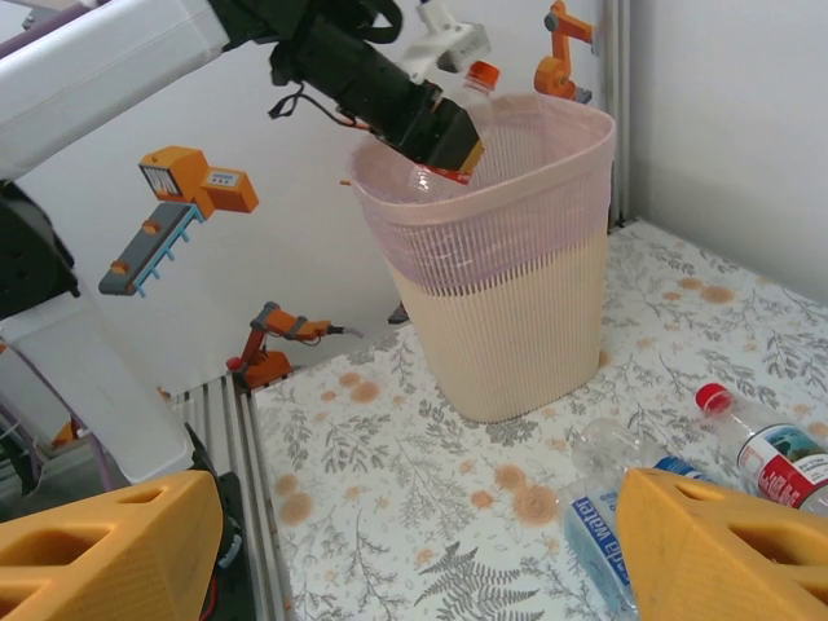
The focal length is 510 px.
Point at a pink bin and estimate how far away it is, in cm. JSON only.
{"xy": [505, 258], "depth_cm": 44.7}
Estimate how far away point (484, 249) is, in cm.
43.7
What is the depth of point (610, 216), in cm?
94.1
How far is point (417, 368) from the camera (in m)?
0.718
